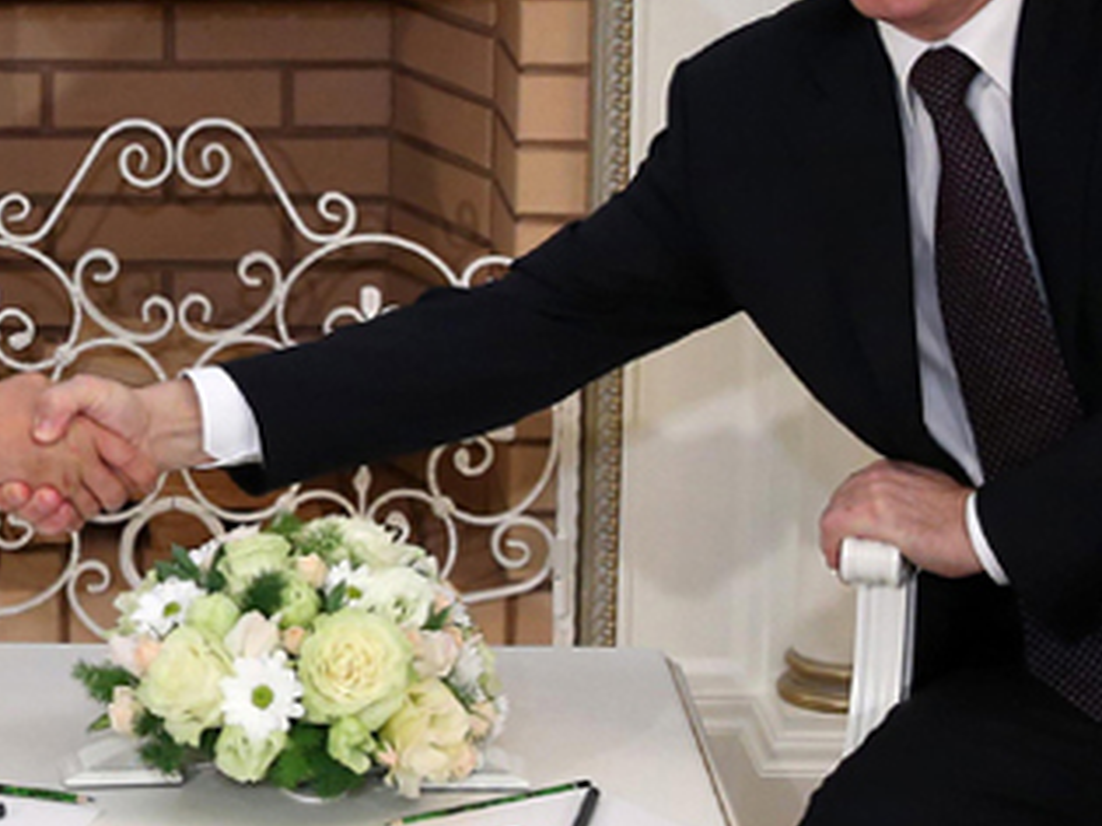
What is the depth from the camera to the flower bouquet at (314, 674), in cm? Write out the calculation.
Opposite edges: (76, 671), (496, 674)
Actual size across the view ≈ 32.0 cm
Apparent size = √((496 − 76)² + (674 − 671)²) = 420 px
Focal length ≈ 2830 px
Distance from the camera = focal length × actual size / apparent size = 2830 × 32.0 / 420 = 215.6 cm
